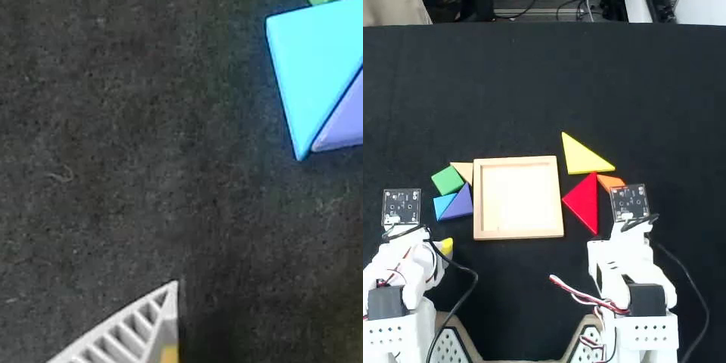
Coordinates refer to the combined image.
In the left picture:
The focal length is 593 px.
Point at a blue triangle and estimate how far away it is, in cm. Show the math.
Position in the image: (328, 56)
Edges: (268, 17), (356, 73)
Size in the image = √((356 − 268)² + (73 − 17)²) = 104 px
Real size ≈ 2.4 cm
Depth = focal length × real size / size in the image = 593 × 2.4 / 104 = 13.7 cm
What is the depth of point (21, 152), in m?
0.14
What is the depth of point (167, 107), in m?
0.14
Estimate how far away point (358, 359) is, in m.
0.14
